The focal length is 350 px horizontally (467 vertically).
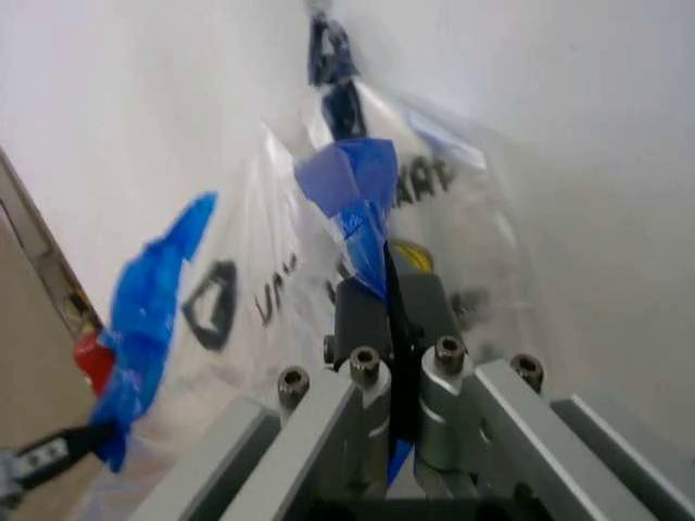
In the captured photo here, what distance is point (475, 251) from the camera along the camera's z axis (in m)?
0.415

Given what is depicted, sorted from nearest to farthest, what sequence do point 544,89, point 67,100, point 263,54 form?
1. point 544,89
2. point 263,54
3. point 67,100

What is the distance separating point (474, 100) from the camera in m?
0.396

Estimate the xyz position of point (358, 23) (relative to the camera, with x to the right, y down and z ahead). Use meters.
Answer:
(0.016, -0.212, 0.413)

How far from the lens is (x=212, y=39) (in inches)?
19.24

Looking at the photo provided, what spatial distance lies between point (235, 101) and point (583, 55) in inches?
16.83

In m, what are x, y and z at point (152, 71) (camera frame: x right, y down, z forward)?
(-0.298, -0.224, 0.543)

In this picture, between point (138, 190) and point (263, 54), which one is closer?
point (263, 54)

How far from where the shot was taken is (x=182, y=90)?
1.755 ft

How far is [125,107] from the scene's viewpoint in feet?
1.931

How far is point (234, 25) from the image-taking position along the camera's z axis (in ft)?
1.544

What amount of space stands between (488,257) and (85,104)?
692 mm

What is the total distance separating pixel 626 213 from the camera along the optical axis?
379 mm

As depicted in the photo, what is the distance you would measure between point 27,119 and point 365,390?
909mm

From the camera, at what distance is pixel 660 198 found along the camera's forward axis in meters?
0.364

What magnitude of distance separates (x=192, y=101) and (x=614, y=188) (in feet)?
1.831

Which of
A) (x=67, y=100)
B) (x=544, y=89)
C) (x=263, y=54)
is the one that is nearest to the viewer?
(x=544, y=89)

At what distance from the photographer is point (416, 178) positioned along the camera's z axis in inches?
16.49

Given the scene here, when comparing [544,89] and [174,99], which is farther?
[174,99]

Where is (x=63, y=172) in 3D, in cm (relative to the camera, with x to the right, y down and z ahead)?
(-57.1, -14.0, 71.0)

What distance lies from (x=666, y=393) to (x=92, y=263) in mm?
1024

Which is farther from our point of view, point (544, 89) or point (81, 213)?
point (81, 213)

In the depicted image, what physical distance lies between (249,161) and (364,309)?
0.473 m
